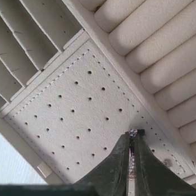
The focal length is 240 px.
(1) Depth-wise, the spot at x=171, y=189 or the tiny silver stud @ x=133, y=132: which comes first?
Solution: The spot at x=171, y=189
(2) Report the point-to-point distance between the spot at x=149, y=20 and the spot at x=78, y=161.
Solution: 4.3 in
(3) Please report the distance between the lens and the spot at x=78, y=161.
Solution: 7.0 in
